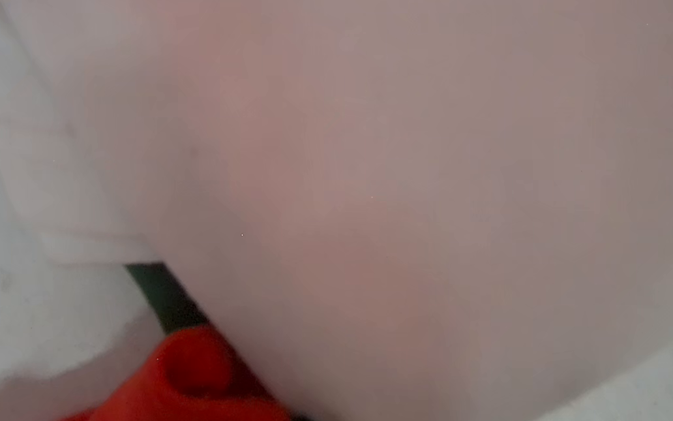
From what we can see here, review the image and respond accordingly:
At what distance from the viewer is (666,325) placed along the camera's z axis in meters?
0.118

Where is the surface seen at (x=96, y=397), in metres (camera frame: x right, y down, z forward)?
(-0.065, 0.047, 0.113)

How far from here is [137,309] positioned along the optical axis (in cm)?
11.3

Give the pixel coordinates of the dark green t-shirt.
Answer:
(162, 294)

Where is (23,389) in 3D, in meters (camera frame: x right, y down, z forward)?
(-0.086, 0.046, 0.112)

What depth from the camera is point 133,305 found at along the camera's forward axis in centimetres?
11.3

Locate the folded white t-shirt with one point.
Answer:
[354,75]

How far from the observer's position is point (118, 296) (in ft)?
0.368

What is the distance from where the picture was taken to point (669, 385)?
12.0 cm

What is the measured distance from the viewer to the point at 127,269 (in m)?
0.110

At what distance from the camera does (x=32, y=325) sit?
0.111 metres

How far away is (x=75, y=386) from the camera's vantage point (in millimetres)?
113
